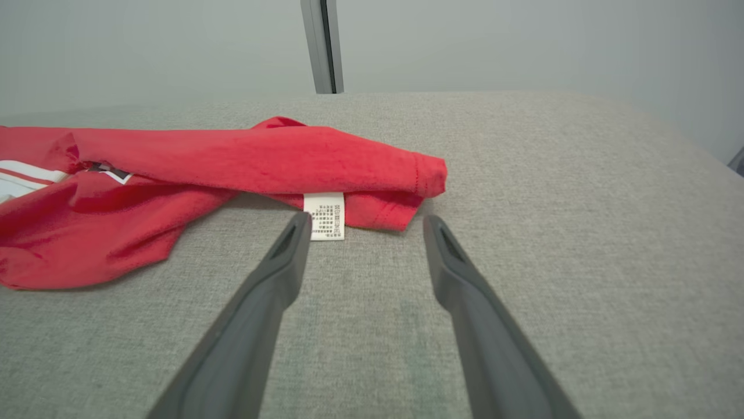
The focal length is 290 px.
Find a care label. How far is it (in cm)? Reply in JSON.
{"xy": [325, 216], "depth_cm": 17.3}
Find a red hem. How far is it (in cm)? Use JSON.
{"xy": [383, 217], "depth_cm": 16.5}
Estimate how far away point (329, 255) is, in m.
0.160
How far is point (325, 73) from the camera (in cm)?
62.2
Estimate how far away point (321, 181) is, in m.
0.170
